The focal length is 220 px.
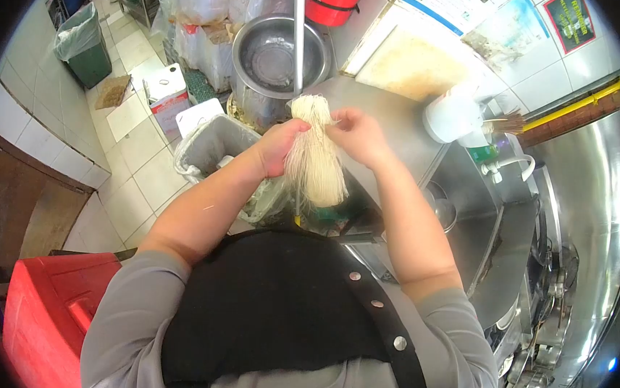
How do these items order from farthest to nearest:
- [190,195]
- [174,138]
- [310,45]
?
[174,138] → [310,45] → [190,195]

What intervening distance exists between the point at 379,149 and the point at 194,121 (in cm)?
92.1

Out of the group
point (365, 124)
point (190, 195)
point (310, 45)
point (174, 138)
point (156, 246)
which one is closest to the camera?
point (156, 246)

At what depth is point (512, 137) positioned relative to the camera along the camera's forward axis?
1.952ft

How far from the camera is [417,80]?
0.576 metres

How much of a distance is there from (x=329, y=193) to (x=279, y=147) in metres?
0.126

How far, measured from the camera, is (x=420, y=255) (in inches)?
11.88

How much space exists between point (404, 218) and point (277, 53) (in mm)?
675

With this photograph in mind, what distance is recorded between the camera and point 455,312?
0.685ft

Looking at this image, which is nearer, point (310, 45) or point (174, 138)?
point (310, 45)

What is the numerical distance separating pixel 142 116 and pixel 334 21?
1.380m

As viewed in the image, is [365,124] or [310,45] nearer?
[365,124]

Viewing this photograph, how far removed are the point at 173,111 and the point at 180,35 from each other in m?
0.431

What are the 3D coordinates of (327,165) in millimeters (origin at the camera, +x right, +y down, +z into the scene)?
(32, -51, 403)

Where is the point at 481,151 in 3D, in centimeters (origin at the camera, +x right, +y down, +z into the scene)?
(71.2, -18.2, 71.0)

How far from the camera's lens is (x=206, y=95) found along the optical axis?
0.994m

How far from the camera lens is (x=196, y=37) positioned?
28.85 inches

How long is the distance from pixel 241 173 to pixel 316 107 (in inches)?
7.15

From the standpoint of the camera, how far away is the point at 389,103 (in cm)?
65.3

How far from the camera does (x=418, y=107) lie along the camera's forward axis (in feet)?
2.246

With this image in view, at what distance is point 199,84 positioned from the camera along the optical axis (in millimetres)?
985

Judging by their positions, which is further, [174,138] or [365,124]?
[174,138]

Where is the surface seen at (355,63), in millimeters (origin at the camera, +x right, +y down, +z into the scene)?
(130, -379, 557)
